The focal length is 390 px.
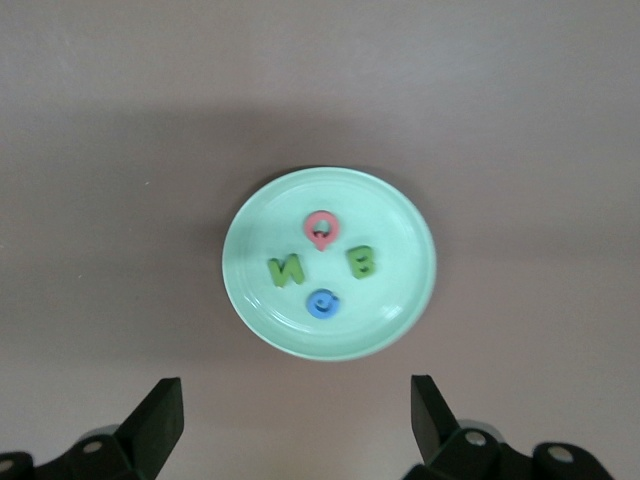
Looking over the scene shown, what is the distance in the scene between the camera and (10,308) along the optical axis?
1.362 feet

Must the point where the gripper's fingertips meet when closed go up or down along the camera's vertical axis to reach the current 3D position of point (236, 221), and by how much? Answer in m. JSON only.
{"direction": "up", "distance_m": 0.078}

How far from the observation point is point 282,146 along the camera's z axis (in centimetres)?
34.9

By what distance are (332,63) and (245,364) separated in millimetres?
321

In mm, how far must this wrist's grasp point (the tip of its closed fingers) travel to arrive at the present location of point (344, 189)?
221

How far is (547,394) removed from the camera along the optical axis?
1.430 feet

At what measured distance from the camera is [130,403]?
0.46 metres

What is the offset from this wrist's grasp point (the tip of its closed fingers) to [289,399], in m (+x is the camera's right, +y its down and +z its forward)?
(-0.027, 0.123, 0.283)

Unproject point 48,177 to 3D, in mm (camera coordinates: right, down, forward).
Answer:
(-260, -61, 364)

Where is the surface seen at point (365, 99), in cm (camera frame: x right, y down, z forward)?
(3.7, -12.3, 33.3)

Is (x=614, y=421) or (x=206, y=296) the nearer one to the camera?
(x=206, y=296)

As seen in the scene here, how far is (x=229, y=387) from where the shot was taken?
444mm

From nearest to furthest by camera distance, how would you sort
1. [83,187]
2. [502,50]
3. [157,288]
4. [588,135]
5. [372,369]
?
[502,50] → [588,135] → [83,187] → [157,288] → [372,369]

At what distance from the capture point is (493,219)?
0.37 metres

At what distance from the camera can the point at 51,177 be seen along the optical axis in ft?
1.19

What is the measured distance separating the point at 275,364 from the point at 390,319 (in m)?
0.14

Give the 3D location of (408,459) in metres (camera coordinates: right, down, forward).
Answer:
(0.107, 0.270, 0.475)

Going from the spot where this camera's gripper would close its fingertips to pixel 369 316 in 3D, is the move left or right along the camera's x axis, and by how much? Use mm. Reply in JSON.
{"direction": "right", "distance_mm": 59}

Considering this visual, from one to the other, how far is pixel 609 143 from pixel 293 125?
28.1 centimetres

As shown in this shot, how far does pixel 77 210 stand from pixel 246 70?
0.21m

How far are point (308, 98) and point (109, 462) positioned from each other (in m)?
0.30

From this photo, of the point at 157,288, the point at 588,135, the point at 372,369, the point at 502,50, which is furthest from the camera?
the point at 372,369

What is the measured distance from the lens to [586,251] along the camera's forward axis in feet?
1.23

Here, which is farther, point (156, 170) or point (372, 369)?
point (372, 369)

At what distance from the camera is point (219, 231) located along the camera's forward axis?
0.38 meters

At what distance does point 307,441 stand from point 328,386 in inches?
3.44
